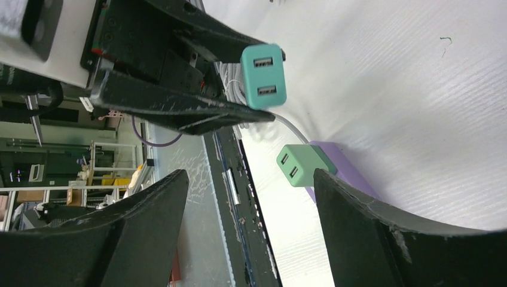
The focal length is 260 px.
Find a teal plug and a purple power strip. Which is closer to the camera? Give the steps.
Teal plug: pixel (261, 56), depth ≈ 16.2 cm
Purple power strip: pixel (347, 173), depth ≈ 25.9 cm
Compare the depths: 16.2 < 25.9
Closer to the camera: teal plug
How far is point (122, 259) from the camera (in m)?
0.075
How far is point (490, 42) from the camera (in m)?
0.193
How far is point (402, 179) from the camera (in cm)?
23.7
